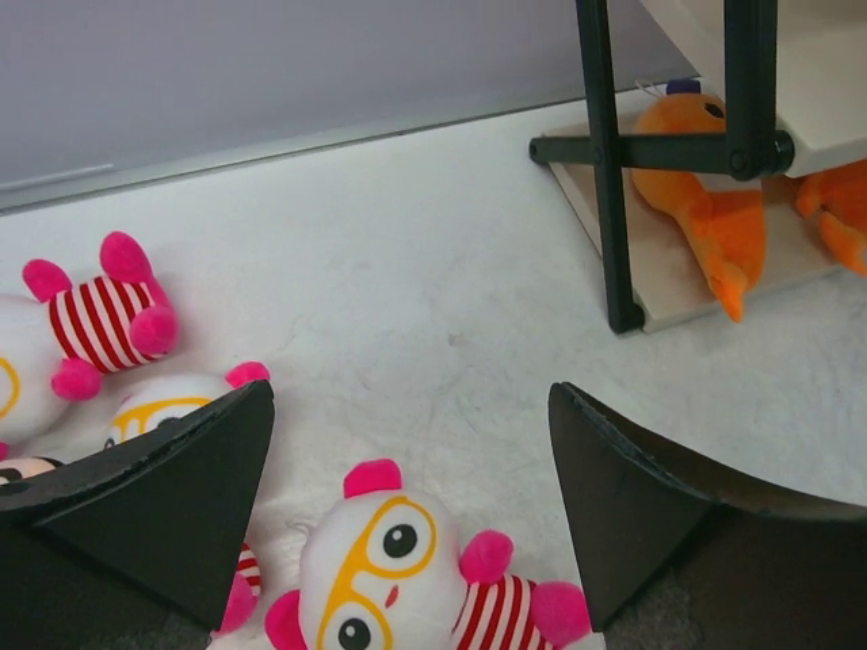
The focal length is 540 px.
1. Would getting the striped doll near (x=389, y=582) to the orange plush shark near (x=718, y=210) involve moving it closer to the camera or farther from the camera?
farther
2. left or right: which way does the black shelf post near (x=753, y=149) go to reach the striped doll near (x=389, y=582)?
left
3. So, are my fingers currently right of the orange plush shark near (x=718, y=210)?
no
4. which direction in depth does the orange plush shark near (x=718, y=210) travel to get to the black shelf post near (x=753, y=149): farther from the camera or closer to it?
closer
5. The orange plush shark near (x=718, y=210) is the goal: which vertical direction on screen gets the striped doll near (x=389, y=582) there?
up
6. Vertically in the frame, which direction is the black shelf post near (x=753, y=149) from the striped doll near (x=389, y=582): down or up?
up
